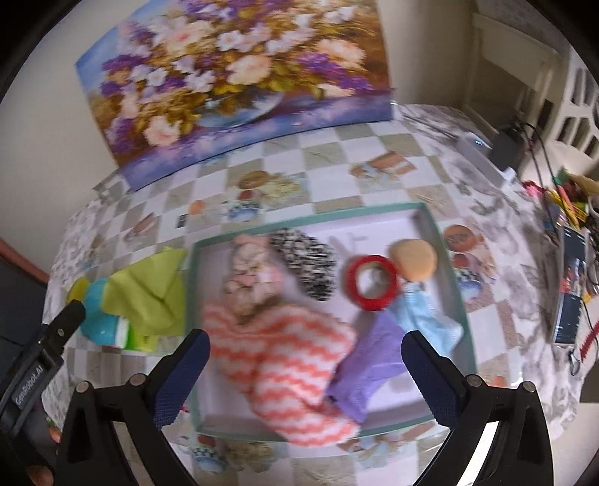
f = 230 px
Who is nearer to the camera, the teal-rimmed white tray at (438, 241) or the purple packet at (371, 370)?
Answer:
purple packet
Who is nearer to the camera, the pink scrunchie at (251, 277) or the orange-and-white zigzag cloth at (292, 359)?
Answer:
orange-and-white zigzag cloth
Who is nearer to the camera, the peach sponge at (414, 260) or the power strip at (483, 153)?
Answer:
peach sponge
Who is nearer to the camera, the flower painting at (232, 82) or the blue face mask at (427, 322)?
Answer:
blue face mask
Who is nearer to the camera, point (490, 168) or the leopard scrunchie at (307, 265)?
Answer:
leopard scrunchie at (307, 265)
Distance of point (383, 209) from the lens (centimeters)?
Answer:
25.2
